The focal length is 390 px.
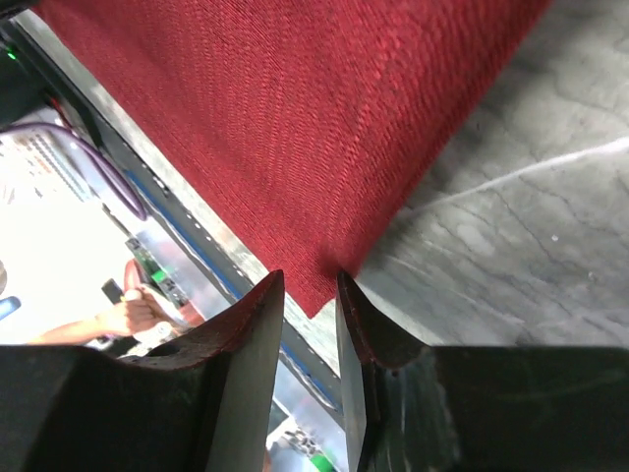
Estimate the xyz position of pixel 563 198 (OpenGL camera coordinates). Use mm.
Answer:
(45, 7, -71)

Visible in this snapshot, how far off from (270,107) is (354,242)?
0.049 m

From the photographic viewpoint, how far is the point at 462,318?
0.118 metres

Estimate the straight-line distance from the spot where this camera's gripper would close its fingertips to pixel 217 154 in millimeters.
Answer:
67

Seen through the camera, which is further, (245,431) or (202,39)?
(202,39)

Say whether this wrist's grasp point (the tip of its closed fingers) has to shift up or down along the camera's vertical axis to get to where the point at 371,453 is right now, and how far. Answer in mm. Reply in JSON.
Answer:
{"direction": "down", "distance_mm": 18}

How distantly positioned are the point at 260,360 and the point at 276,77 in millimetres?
75

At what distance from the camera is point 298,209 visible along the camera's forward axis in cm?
14.0

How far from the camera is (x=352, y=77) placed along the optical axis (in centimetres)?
8.4

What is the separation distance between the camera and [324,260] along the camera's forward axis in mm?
147

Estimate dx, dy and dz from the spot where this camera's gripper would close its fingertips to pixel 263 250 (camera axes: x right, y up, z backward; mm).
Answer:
(-22, 11, -32)

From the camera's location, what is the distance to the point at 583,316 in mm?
84

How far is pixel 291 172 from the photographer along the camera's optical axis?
0.128m

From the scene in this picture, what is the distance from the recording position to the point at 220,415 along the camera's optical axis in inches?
2.51

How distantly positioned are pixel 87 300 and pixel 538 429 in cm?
277.6

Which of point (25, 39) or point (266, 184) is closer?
point (266, 184)

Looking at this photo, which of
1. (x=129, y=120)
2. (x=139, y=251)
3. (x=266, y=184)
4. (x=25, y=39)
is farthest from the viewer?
(x=139, y=251)

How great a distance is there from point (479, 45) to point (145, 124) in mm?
186

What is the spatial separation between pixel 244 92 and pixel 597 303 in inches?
4.24

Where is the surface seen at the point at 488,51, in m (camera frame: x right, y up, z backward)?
(0.027, 0.029, -0.062)

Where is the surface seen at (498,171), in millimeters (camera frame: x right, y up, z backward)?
(36, 13, -77)

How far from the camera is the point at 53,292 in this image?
7.378 feet

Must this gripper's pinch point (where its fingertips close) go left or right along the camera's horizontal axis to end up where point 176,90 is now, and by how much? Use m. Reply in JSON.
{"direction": "left", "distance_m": 0.055}

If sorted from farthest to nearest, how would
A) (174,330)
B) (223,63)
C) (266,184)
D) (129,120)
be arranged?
(174,330) → (129,120) → (266,184) → (223,63)

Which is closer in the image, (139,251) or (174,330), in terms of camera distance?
(139,251)

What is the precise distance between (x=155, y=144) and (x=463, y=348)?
20.9 centimetres

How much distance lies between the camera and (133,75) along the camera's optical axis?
18.4 cm
